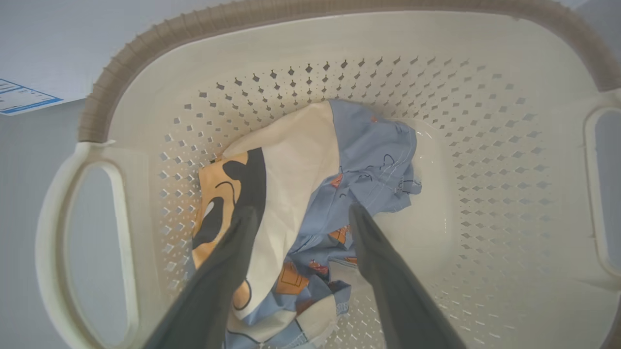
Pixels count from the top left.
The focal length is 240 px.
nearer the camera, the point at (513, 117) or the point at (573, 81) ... The point at (573, 81).
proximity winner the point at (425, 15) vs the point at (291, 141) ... The point at (425, 15).
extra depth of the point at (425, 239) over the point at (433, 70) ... 6.8 centimeters.
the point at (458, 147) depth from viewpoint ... 23.3 centimeters.
